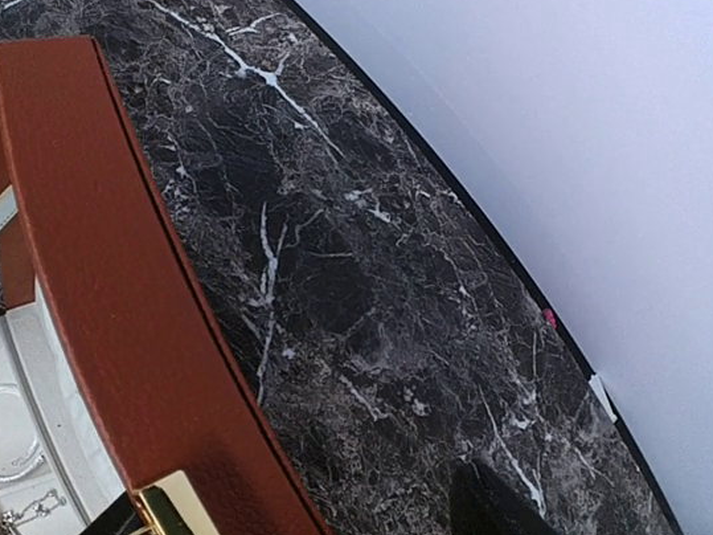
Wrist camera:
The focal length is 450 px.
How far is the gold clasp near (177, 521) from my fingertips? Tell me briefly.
approx 4.3 cm
